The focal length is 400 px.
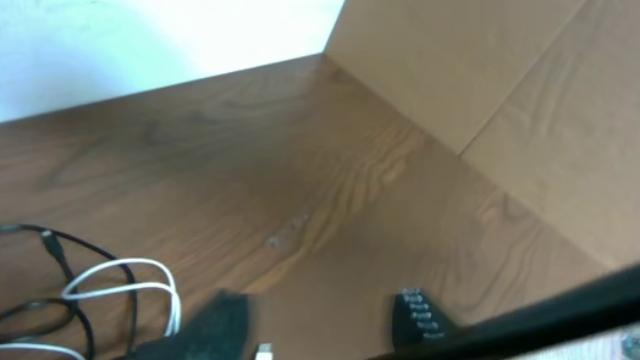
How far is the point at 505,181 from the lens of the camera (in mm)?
863

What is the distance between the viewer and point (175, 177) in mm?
501

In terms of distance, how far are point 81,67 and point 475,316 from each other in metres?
0.609

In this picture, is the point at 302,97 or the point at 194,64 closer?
the point at 194,64

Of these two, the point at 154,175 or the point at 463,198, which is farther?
the point at 463,198

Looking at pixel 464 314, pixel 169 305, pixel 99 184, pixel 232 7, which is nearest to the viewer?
pixel 169 305

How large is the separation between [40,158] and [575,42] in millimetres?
832

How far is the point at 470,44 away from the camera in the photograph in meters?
0.784

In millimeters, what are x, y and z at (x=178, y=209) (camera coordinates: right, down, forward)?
(-167, 34, 470)

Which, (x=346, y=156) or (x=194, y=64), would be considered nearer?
(x=194, y=64)

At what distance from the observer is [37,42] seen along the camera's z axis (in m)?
0.420

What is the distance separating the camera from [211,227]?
0.471m

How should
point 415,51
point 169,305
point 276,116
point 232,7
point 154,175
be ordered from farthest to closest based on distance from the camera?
1. point 415,51
2. point 276,116
3. point 232,7
4. point 154,175
5. point 169,305

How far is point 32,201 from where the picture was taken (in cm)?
39.8

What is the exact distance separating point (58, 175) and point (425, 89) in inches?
27.97

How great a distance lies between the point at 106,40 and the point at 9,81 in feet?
0.380

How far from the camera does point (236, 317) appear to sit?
90mm

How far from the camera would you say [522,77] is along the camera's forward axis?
75.9 cm

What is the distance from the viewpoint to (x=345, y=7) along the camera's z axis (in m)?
0.899

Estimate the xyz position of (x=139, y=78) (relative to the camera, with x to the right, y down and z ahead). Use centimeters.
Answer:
(-26.0, -14.6, 56.8)

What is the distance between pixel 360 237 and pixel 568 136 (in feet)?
1.609

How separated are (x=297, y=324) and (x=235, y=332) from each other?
0.361 m

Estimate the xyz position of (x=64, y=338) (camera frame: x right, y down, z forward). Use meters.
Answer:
(-0.211, 0.131, 0.328)
